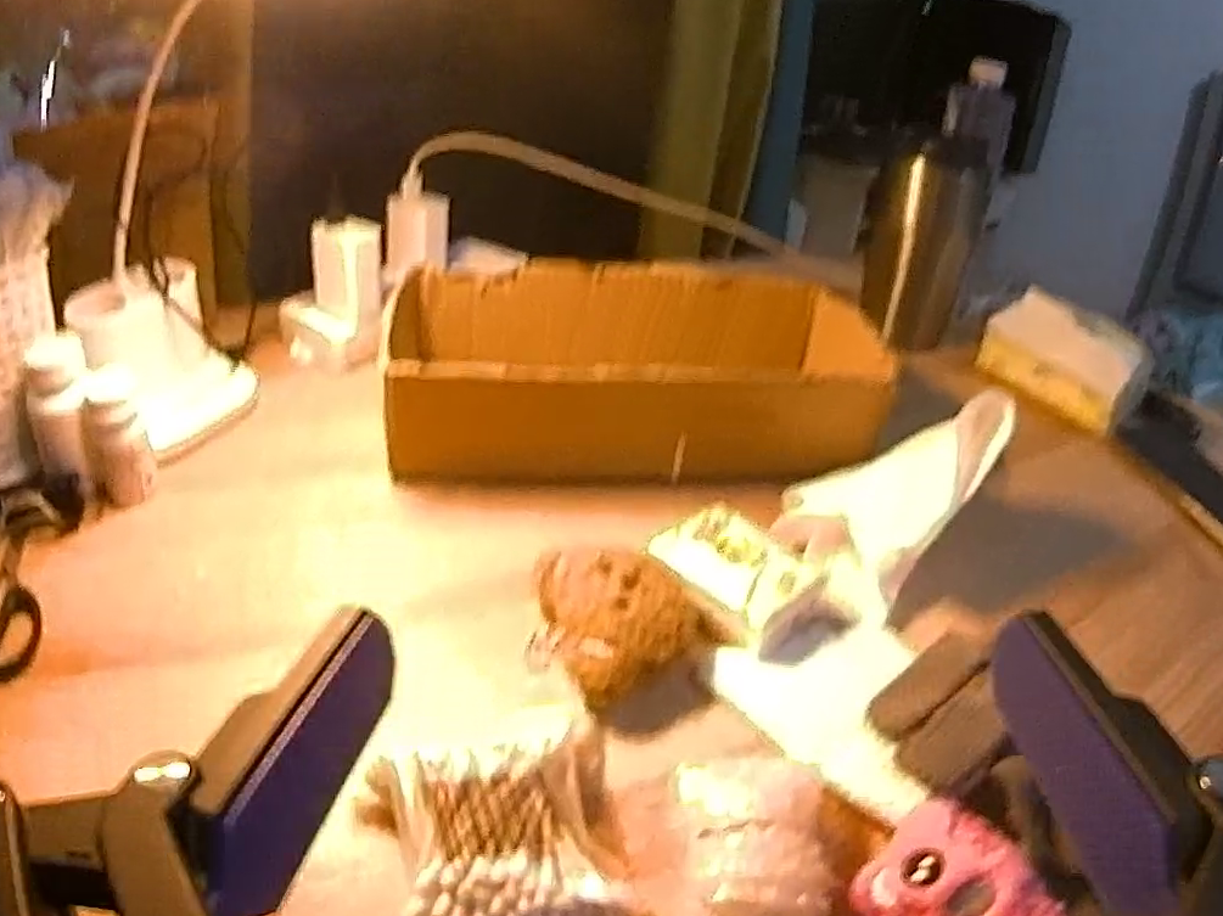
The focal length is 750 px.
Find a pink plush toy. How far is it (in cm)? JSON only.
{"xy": [952, 886], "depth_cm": 17.9}
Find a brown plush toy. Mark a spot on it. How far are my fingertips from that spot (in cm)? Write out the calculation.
Where the fingertips would meet: pixel (686, 605), depth ≈ 13.1 cm
Brown plush toy: pixel (621, 617), depth ≈ 26.5 cm
Ahead = object depth - fingertip depth = 26.5 - 13.1 = 13.4 cm
Right of the fingertips ≈ -2.4 cm
Down from the fingertips ≈ 4.1 cm
Distance = √(ahead² + right² + down²) = √(13.4² + (-2.4)² + 4.1²) = 14.2 cm
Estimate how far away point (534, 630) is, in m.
0.288
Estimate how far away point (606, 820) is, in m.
0.219
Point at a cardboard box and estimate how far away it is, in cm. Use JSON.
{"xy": [784, 398], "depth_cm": 36.4}
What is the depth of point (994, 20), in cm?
161.8
